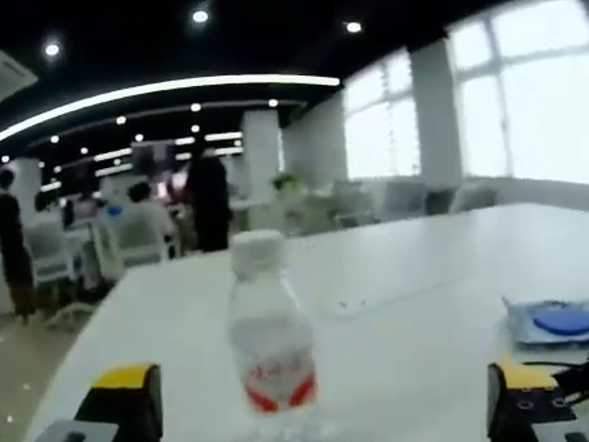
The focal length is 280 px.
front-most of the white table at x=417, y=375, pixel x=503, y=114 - the white table at x=417, y=375
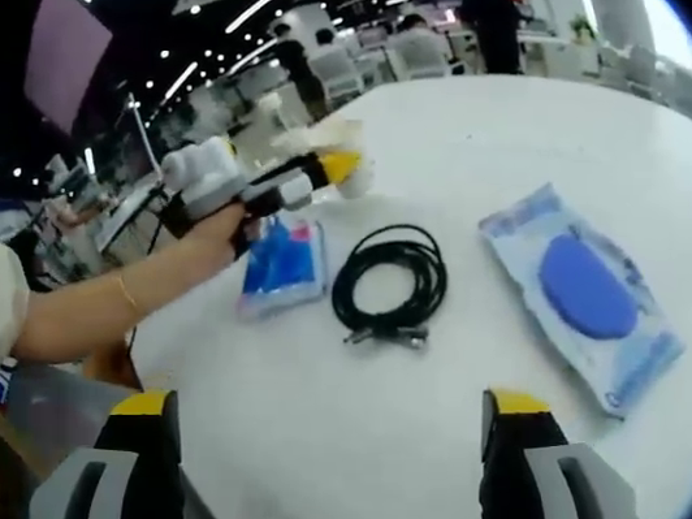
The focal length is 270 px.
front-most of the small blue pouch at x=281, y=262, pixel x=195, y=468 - pixel x=195, y=468
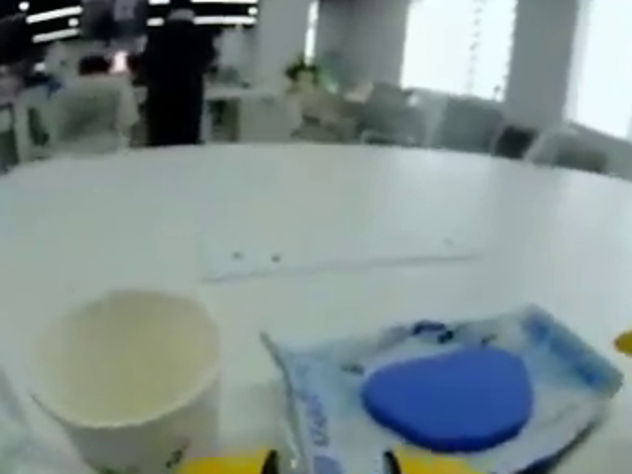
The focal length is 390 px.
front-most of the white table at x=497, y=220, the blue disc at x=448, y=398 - the blue disc
